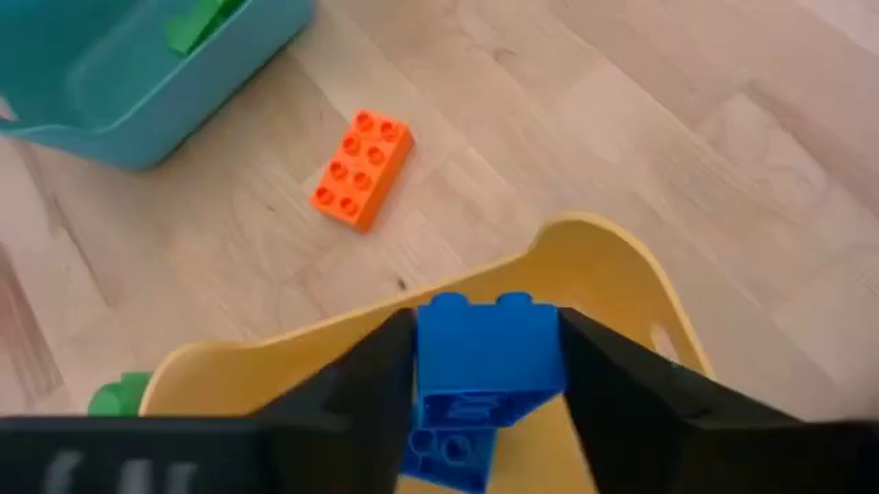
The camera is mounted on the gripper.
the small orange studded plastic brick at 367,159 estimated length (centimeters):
6.1
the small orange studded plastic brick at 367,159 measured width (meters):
0.035
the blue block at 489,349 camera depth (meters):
0.096
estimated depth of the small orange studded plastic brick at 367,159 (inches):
9.6
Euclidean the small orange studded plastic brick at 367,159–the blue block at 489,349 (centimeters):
17.1
